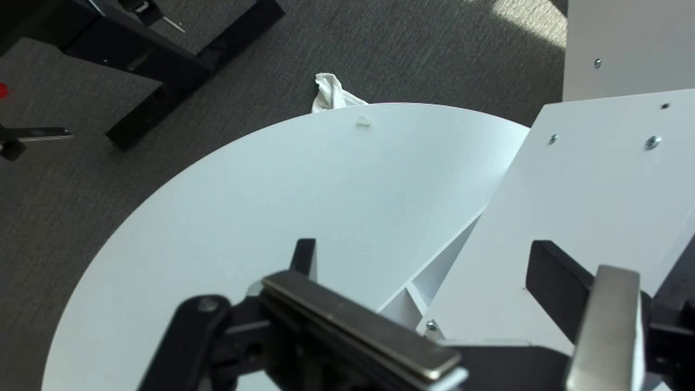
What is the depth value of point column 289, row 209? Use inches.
21.3 inches

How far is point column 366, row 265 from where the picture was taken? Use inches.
22.3 inches

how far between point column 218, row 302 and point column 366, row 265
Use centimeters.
47.4 centimeters

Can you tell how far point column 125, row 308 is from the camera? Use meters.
0.543 meters

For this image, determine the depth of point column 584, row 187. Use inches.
10.6 inches

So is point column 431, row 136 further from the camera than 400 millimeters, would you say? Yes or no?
Yes

